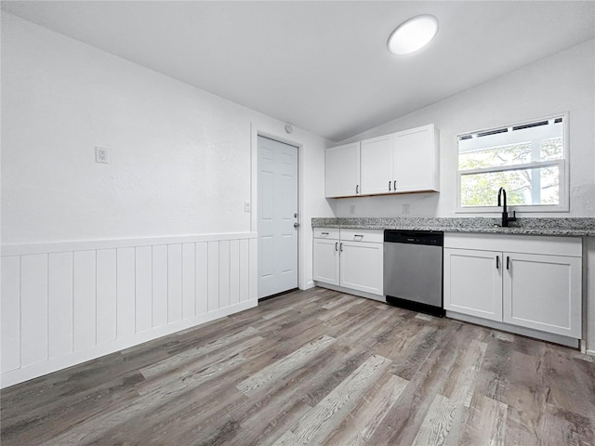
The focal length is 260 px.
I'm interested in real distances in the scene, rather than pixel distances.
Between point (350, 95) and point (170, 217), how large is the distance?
2340 mm

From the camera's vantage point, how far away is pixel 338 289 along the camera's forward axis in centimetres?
363

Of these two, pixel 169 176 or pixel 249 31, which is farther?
pixel 169 176

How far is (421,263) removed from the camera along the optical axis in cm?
281

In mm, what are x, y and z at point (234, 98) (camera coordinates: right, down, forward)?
(-671, -1338, 2736)

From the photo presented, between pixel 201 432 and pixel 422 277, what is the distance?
2.44 m

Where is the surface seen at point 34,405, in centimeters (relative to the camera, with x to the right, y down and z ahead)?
(-148, 103, 144)

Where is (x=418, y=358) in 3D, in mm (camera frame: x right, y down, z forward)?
(906, 1011, 1911)

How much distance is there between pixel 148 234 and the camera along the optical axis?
2.19 meters

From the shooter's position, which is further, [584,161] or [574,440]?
[584,161]

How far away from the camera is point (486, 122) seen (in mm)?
2879

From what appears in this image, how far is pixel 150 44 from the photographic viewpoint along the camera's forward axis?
1.94m

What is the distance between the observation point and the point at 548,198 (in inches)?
100

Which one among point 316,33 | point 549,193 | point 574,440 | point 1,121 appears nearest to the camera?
point 574,440

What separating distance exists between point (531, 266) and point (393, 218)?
5.14 ft

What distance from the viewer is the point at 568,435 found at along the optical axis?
4.05 feet

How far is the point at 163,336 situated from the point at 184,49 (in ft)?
7.91

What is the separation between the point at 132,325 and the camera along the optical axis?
82.4 inches

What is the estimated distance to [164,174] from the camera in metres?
2.28

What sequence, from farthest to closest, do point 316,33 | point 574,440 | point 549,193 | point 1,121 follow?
point 549,193, point 316,33, point 1,121, point 574,440

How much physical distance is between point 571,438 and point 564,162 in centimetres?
238

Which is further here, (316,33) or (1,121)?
(316,33)

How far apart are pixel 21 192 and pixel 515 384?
337 centimetres
